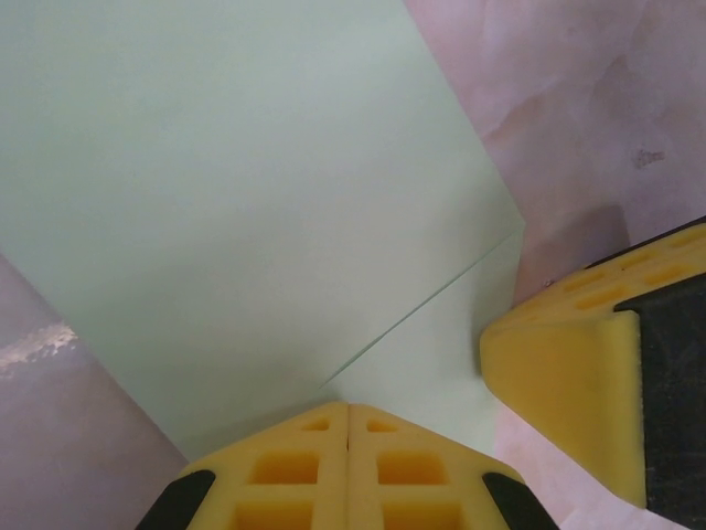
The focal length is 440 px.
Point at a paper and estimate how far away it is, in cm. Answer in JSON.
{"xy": [244, 182], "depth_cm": 8.9}
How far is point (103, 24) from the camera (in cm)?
8.0
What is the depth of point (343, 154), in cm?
9.7
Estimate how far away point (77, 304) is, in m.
0.078
